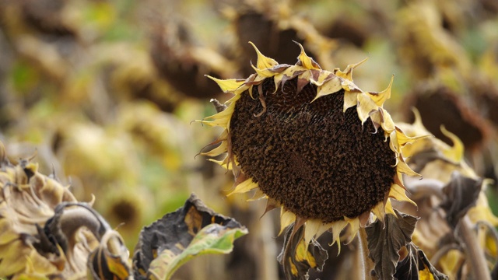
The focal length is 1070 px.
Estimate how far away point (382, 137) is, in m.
0.952
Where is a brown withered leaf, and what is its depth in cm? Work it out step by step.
Pixel: (460, 197)
Opposite edges: (448, 222), (468, 177)
Size in pixels = sqrt((468 - 448)**2 + (222 - 177)**2) = 49 px
Actual size ~ 5.5 cm
Depth = focal length * actual size / size in pixels = 1070 * 5.5 / 49 = 120.1 cm
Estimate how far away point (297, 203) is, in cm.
100.1
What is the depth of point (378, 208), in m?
0.967
